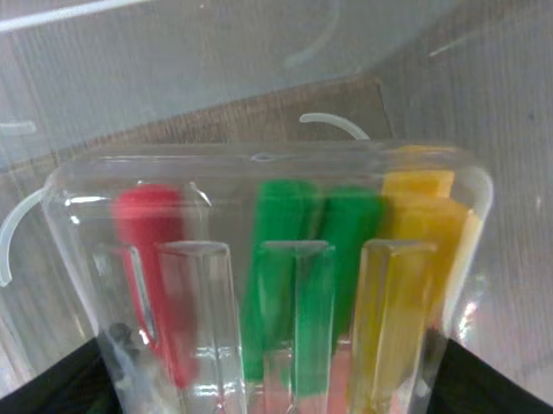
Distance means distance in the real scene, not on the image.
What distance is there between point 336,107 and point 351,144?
0.016m

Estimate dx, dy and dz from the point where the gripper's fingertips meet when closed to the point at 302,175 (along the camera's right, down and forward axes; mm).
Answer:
(12, -47, 50)

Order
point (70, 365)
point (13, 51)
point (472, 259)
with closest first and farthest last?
point (70, 365), point (13, 51), point (472, 259)

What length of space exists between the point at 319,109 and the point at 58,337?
0.131m

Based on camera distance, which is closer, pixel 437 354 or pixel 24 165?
pixel 437 354

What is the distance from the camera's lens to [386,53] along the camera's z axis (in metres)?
0.154

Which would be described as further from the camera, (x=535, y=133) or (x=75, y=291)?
(x=535, y=133)

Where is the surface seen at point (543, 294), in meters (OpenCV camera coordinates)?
(0.131, 0.043, 0.186)

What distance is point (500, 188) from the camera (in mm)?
174

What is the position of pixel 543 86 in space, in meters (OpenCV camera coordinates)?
(0.124, -0.056, 0.175)

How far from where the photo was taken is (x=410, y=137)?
160 mm

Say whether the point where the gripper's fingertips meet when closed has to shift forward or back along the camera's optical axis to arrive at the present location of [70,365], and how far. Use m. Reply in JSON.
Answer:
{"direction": "back", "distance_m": 0.026}

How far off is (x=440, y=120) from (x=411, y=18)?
0.044 m

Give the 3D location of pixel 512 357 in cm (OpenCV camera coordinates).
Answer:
(11.5, 7.4, 18.5)

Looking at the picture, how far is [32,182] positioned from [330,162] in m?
0.109

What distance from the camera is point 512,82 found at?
170mm

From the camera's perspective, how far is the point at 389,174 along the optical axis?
0.158 meters

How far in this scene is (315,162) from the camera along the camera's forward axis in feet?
0.486

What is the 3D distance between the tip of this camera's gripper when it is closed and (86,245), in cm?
7.6

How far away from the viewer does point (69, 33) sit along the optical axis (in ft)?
0.412

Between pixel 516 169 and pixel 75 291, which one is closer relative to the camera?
pixel 75 291

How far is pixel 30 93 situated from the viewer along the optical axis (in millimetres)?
125

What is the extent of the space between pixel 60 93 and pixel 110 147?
0.080ft

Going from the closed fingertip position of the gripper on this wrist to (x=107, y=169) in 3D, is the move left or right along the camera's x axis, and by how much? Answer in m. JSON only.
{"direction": "left", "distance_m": 0.058}

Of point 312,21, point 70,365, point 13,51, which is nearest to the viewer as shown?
point 70,365

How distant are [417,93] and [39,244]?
6.26 inches

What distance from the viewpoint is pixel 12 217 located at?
0.127m
